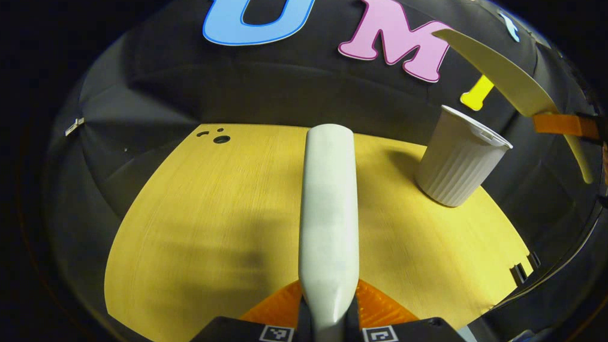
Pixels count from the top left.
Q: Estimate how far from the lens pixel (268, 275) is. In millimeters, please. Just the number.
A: 247
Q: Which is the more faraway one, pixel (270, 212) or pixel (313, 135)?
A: pixel (270, 212)
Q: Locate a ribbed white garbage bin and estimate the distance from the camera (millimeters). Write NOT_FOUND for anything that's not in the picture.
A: (461, 162), 352 mm
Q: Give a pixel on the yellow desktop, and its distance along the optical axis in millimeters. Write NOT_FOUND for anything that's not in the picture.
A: (201, 224), 312 mm
